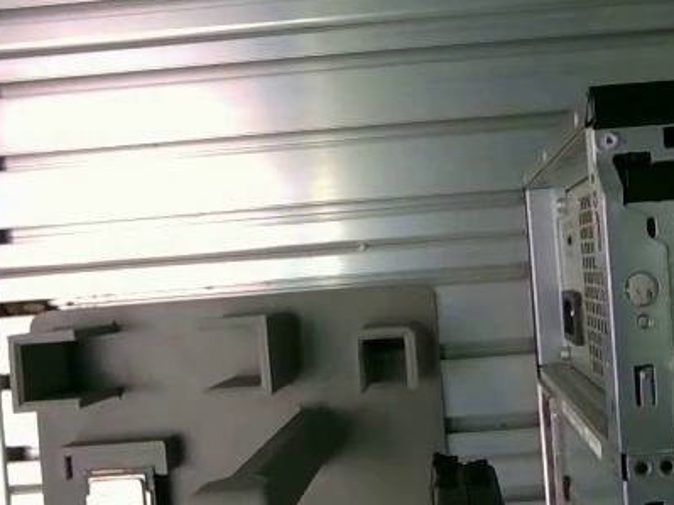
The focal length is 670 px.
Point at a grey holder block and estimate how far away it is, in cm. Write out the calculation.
Pixel: (51, 379)
Edges: (61, 330), (67, 408)
Size in the image = sqrt((67 - 61)^2 + (408 - 330)^2) = 78 px
Real size: about 3.7 cm
Depth = focal length * real size / size in the image = 670 * 3.7 / 78 = 31.8 cm
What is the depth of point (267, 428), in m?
0.354
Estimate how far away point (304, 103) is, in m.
0.357
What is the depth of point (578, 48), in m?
0.352
